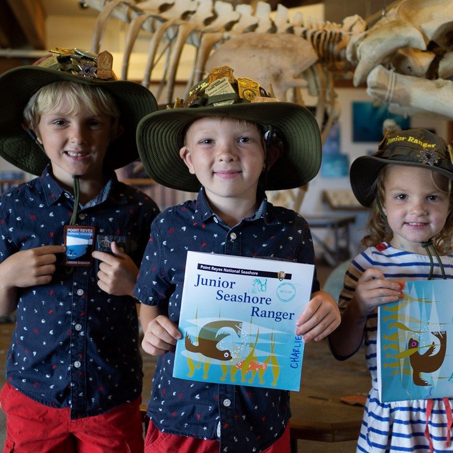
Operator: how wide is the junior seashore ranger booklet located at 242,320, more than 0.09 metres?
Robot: yes
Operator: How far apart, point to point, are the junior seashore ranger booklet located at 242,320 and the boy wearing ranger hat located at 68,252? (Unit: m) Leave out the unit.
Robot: 0.38
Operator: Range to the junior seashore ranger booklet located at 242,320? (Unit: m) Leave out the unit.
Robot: 1.16
